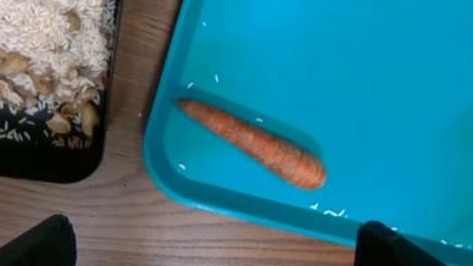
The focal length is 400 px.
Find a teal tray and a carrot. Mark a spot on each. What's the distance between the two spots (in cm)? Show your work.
Teal tray: pixel (393, 20), depth ~ 29.5 cm
Carrot: pixel (277, 154), depth ~ 28.5 cm
Gap across the image ~ 13.2 cm
Depth gap = 29.5 - 28.5 = 1.0 cm
Distance = sqrt(gap across the image**2 + depth gap**2) = sqrt(13.2**2 + 1.0**2) = 13.2 cm
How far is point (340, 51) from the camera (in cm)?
29.6
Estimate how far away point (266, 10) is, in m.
0.28
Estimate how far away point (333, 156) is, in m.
0.31
